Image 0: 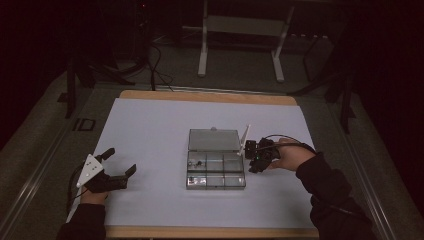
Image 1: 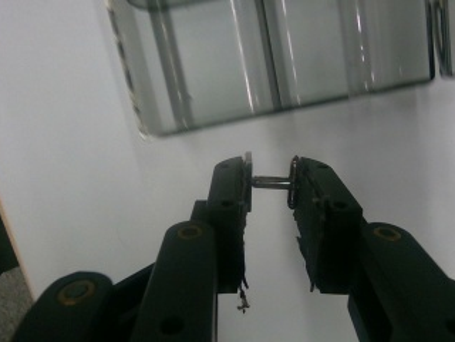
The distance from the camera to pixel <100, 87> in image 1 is 7 inches.
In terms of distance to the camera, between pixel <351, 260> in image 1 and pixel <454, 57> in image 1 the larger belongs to pixel <454, 57> in image 1.
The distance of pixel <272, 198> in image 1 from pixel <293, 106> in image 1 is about 2 inches.
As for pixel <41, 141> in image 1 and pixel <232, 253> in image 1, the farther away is pixel <41, 141> in image 1.
